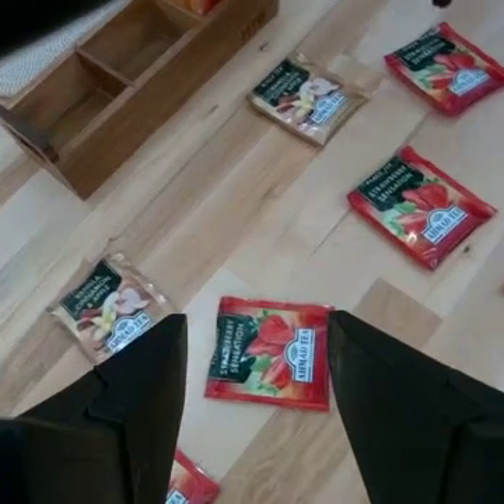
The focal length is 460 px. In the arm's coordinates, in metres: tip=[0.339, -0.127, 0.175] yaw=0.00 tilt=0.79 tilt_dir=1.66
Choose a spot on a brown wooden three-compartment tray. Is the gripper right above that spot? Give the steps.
Brown wooden three-compartment tray: at (67, 114)
Spot straight below the gripper: (263, 414)
Error right in the image: about -0.151 m
Error up in the image: about 0.239 m
Image right, in the arm's axes = (cos(yaw), sin(yaw)) = (cos(0.00), sin(0.00)) = (1.000, 0.000)
Image up, in the arm's axes = (-sin(yaw), cos(yaw)) = (0.000, 1.000)
Move = error right * image right + error up * image up = -0.151 * (1.000, 0.000) + 0.239 * (0.000, 1.000) = (-0.151, 0.239) m
Target = tip + move = (0.339, -0.127) + (-0.151, 0.239) = (0.188, 0.112) m
Length of the move = sqrt((-0.151)^2 + 0.239^2) = 0.283 m
Lined up (within 0.02 m)? 0.283 >= 0.02, so no
